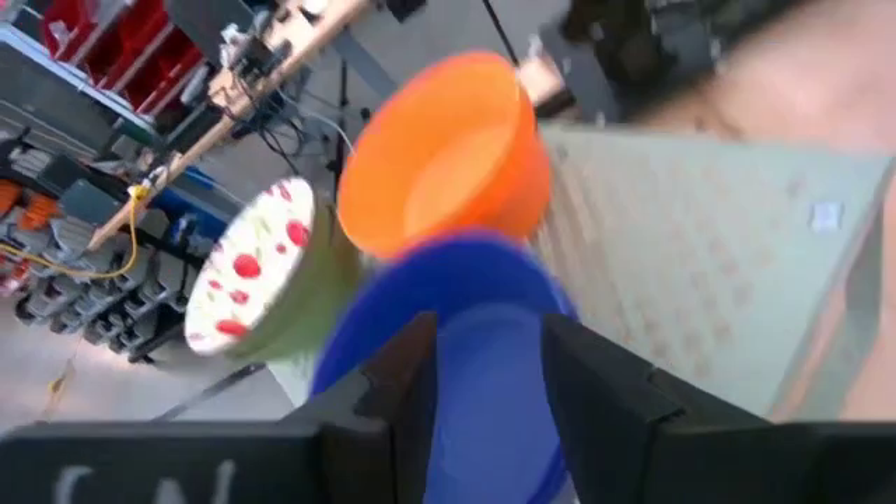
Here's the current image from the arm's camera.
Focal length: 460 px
From the camera's view, is the orange bowl @ (445, 174) to the left of my hand? Yes or no?
Yes.

If the orange bowl @ (445, 174) marks the destination, how far should the blue bowl @ (471, 279) travel left/right, up/down and forward/back as the camera sees it? Report lengths in inches. Round it.
Left: 0 inches / up: 2 inches / forward: 2 inches.

